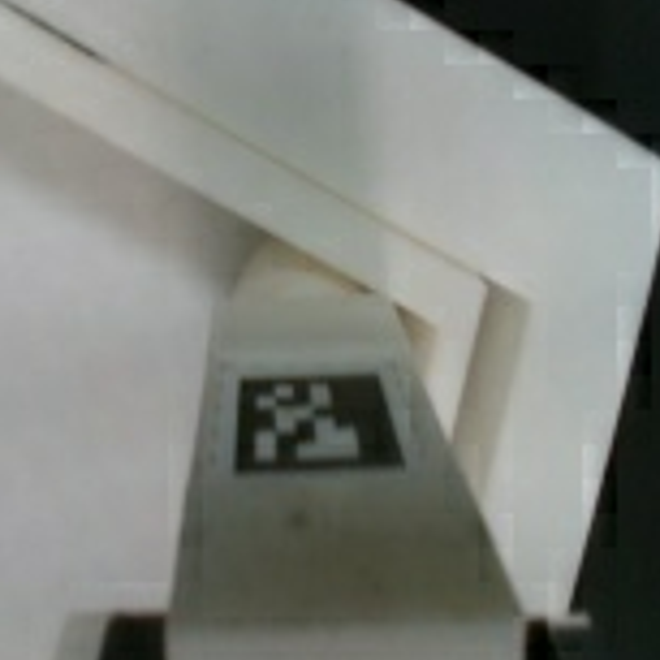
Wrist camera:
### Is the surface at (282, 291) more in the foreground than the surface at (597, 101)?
Yes.

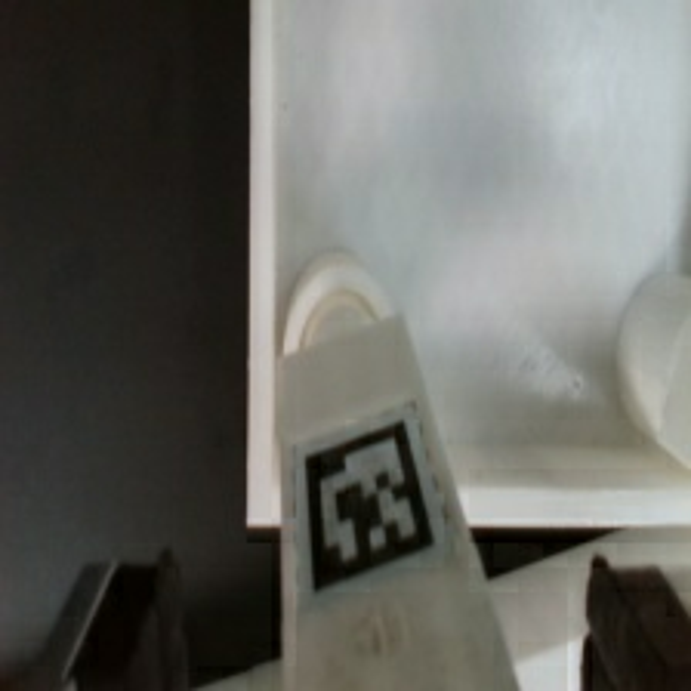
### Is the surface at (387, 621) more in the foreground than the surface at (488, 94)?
Yes.

